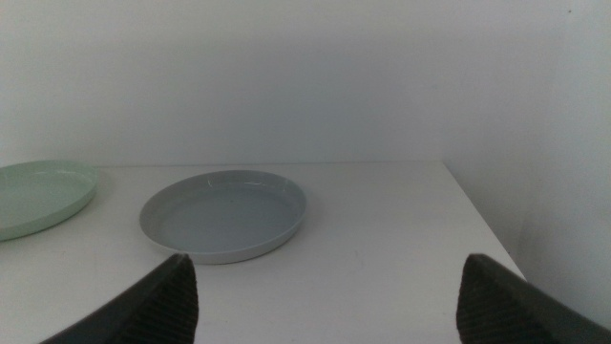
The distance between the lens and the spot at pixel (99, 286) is 0.399 m.
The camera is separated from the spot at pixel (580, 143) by 0.537 m.
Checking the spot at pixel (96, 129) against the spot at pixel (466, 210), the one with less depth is the spot at pixel (466, 210).
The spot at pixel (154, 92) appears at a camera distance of 0.605 m.
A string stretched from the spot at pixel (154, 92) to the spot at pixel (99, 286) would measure 0.300 m.
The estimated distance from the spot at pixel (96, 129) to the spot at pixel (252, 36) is 0.264 m.
